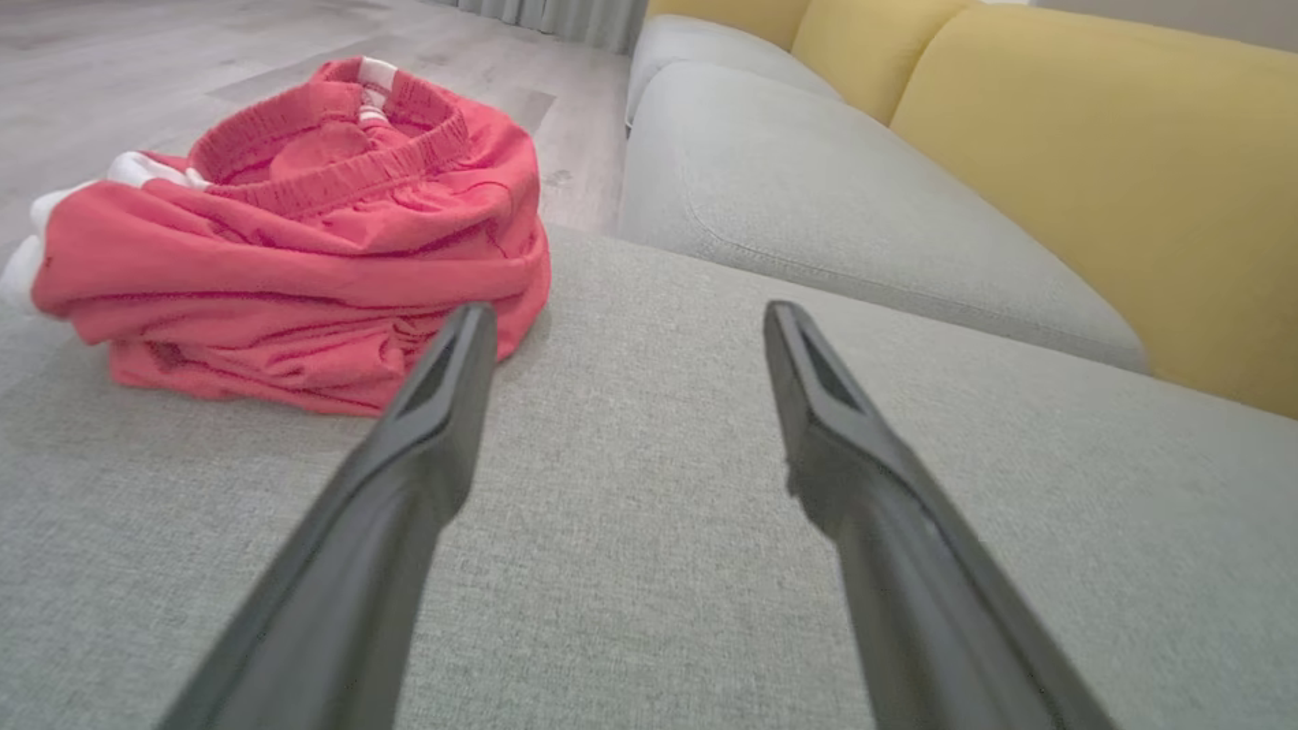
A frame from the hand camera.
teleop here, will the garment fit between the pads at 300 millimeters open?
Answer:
Yes.
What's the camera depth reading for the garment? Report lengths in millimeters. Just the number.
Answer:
243
